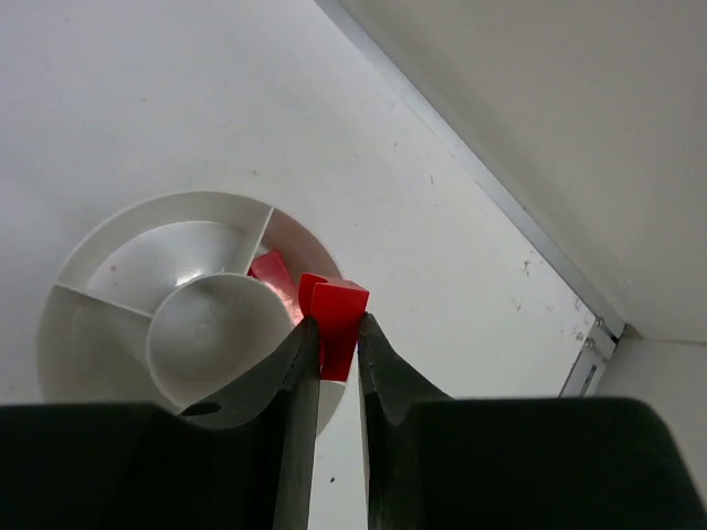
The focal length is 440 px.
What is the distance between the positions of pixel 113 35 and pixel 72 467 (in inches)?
13.44

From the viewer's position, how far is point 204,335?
202 mm

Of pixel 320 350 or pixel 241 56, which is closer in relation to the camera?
pixel 320 350

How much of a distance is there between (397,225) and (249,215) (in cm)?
16.5

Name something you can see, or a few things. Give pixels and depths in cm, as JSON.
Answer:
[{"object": "red brick", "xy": [340, 307], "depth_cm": 14.0}, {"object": "white divided dish", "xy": [83, 331], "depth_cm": 25.9}]

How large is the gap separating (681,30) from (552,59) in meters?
0.080

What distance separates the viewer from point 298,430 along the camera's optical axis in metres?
0.088

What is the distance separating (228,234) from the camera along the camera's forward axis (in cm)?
27.1

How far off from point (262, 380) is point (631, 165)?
37.6 cm

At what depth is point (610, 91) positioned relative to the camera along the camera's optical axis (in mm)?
318

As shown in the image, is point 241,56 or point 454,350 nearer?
point 241,56

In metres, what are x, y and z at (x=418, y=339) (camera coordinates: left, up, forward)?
(-0.053, -0.060, 0.369)

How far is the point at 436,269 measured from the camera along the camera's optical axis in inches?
15.10

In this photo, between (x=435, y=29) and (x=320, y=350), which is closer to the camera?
(x=320, y=350)

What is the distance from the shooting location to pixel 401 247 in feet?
1.215

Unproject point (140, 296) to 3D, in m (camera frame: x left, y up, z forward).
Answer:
(0.131, -0.017, 0.264)

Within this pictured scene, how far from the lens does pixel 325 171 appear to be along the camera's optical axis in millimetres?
347

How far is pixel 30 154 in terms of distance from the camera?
0.866 ft
